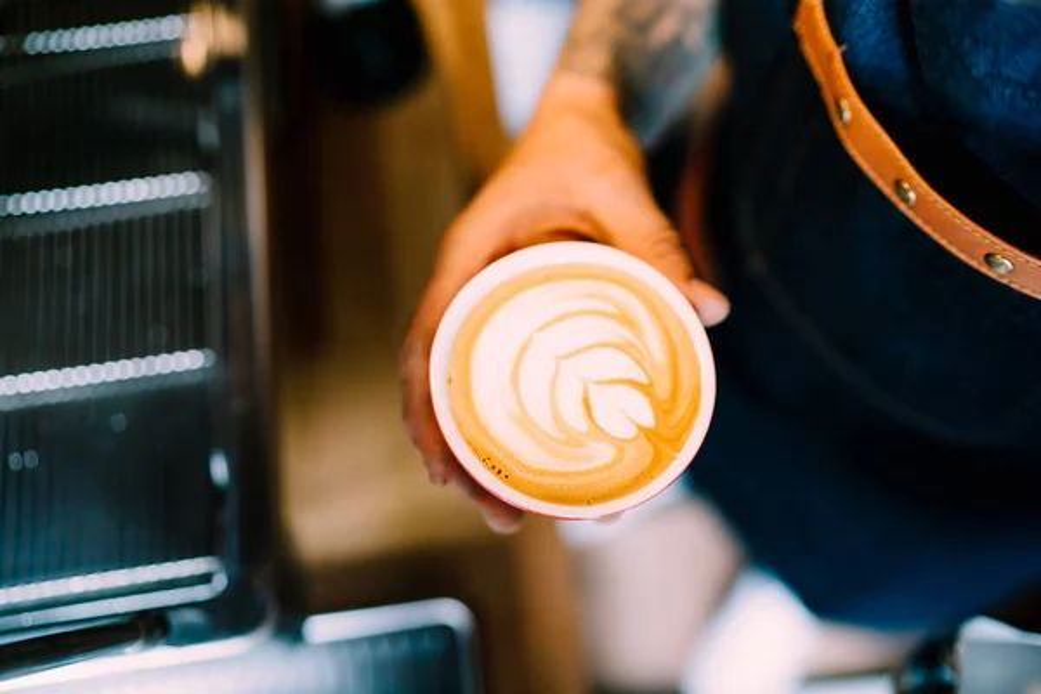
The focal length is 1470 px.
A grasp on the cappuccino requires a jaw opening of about 8.1 centimeters.
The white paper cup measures 8.2 centimeters across.
